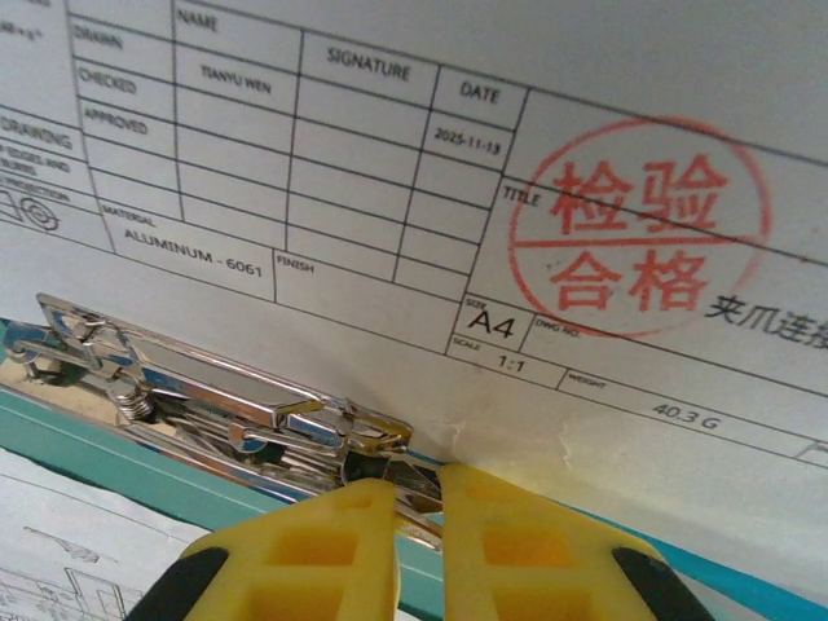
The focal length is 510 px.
Splitting the image with a vertical line between the metal clip and the red stamp, is the metal clip in the left or right part?
left
If this photo were printed on thin paper and held up to a light, would the metal clip look to the left or right of the red stamp when seen from the back?
right
Is the sign of range_to(the red stamp) minus range_to(the metal clip) positive or negative?
negative
